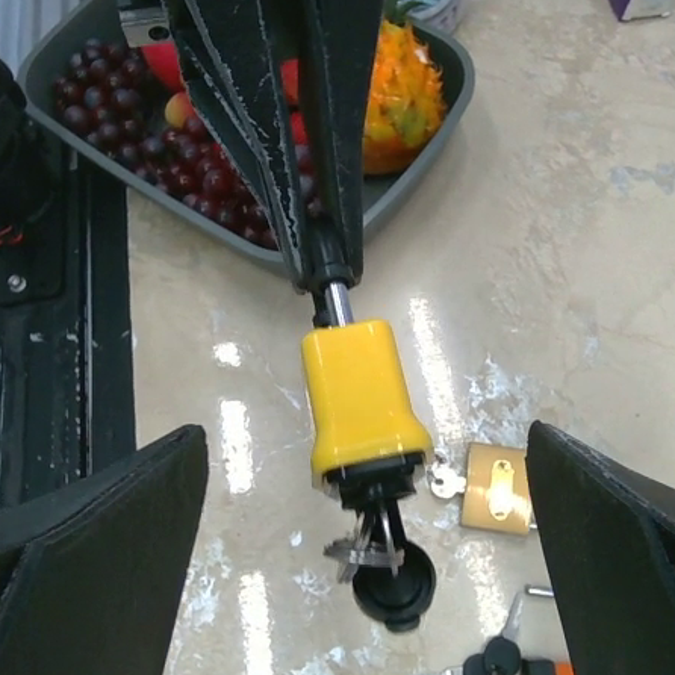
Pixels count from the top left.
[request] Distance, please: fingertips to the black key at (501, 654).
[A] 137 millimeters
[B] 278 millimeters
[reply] [B]
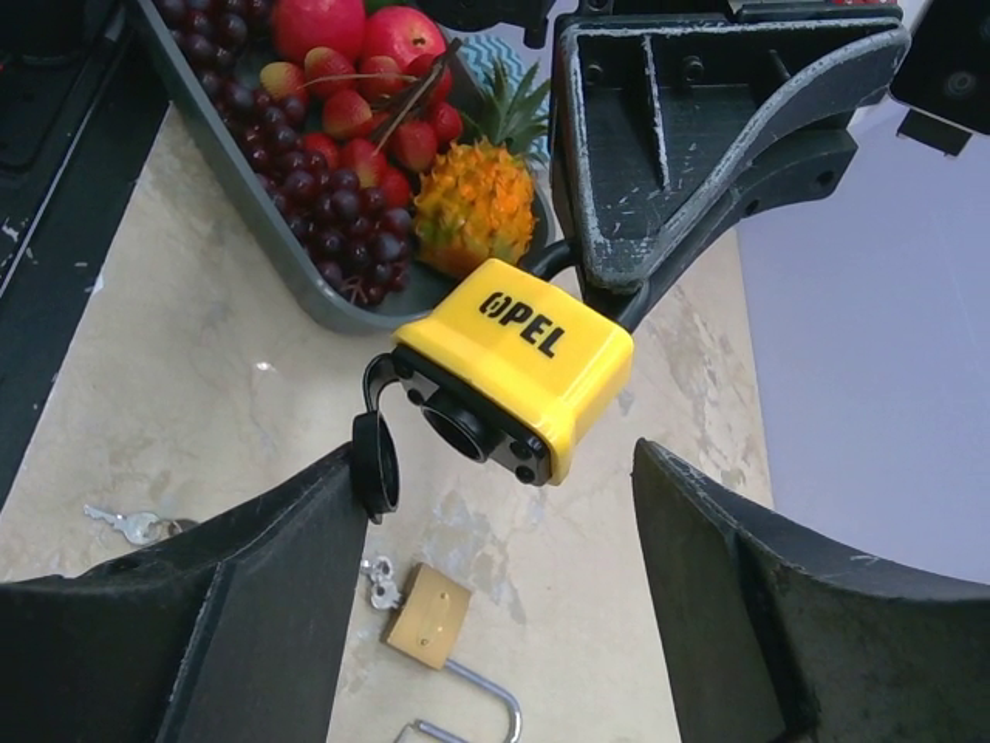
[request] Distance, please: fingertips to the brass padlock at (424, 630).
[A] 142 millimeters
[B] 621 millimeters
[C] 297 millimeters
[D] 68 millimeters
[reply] [C]
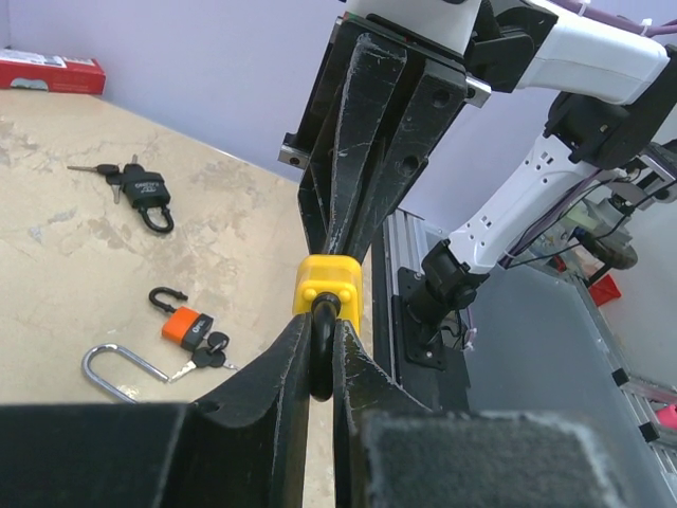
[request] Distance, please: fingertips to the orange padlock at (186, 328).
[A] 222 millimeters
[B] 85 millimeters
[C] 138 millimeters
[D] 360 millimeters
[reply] [D]
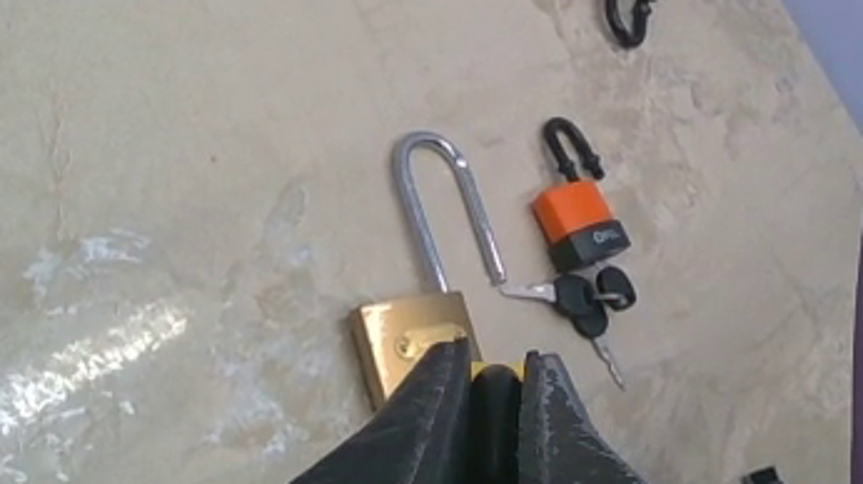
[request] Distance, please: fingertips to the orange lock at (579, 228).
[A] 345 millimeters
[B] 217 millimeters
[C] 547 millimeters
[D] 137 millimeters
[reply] [A]
